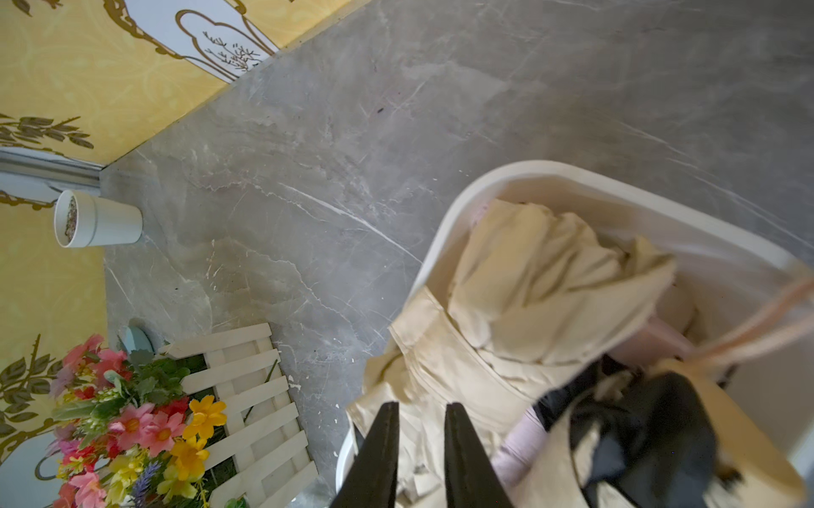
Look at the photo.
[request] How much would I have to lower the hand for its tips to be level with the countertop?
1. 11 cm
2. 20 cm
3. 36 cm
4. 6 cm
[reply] 2. 20 cm
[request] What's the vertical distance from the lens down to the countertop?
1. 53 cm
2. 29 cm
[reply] 2. 29 cm
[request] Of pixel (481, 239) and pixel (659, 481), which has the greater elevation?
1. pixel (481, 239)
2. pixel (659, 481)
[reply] 2. pixel (659, 481)
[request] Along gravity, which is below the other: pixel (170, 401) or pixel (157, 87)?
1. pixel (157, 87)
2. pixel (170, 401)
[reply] 1. pixel (157, 87)
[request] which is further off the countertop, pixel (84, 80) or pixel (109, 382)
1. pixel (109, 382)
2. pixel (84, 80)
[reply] 1. pixel (109, 382)
